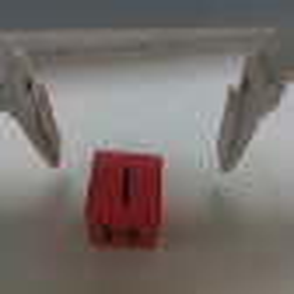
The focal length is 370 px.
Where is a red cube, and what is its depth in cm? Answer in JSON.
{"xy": [124, 208], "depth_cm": 17.0}
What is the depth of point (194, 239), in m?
0.204
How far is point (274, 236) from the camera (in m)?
0.208
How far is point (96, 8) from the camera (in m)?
0.270
